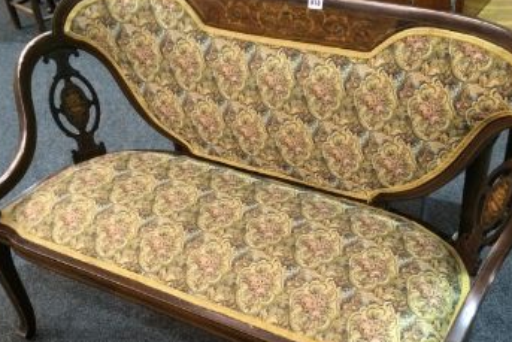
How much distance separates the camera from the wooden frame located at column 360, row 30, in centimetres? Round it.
198 centimetres.
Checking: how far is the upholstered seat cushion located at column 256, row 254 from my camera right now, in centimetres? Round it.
203 centimetres.
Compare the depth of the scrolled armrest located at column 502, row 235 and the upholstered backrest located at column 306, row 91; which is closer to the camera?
The scrolled armrest.
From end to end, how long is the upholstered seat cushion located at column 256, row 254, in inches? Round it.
39 inches.
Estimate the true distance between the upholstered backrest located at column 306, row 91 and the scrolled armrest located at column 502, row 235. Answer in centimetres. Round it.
57 centimetres.
